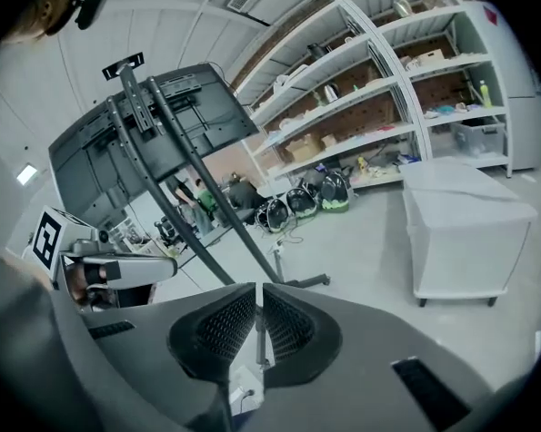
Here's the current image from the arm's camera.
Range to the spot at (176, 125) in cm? 43.7 centimetres.
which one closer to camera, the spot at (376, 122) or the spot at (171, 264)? The spot at (171, 264).
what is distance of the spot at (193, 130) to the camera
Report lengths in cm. 55.7 centimetres.
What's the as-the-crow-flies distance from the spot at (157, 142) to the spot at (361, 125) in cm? 208.0 centimetres.
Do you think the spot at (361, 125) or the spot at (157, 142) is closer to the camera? The spot at (157, 142).
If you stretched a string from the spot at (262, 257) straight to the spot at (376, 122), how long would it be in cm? 199.5 centimetres.
